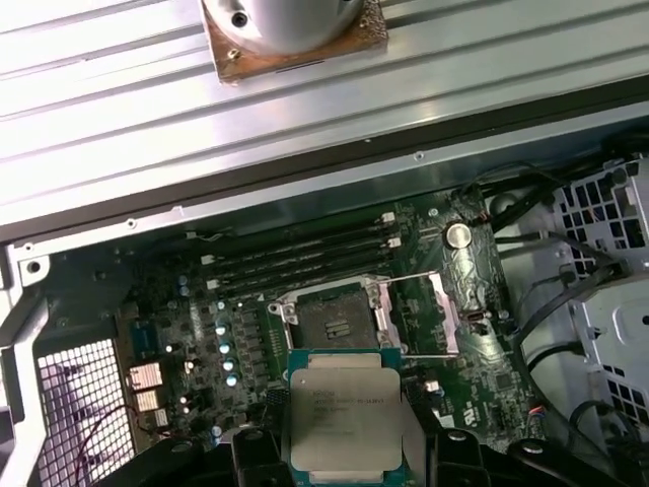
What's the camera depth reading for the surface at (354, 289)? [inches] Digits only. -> 12.9
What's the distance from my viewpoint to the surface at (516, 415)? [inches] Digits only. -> 12.6
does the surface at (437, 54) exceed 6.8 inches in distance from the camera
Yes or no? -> Yes.
